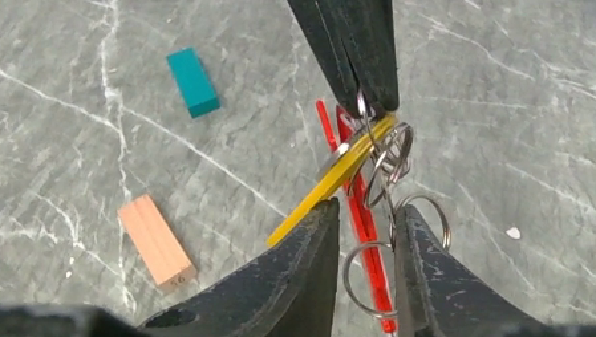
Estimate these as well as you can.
Prompt: I'm trying to tell which is farther from the camera, the spot at x=576, y=224 or the spot at x=251, y=201.
Response: The spot at x=251, y=201.

Prompt: What depth would a depth sensor at the camera report for the spot at x=333, y=52?
Response: 116 mm.

Prompt: Work out which of the spot at x=523, y=297 and the spot at x=380, y=167 is closer to the camera.
Response: The spot at x=380, y=167.

Prompt: What's farther from the viewpoint: the spot at x=45, y=155 or the spot at x=451, y=296?
Response: The spot at x=45, y=155.

Prompt: Tell me how far it is between the spot at x=45, y=155 and the spot at x=333, y=52.
Response: 438 mm.

Prompt: What is the true 3D distance from the spot at x=451, y=296 to the spot at x=380, y=167?
Response: 55 mm.

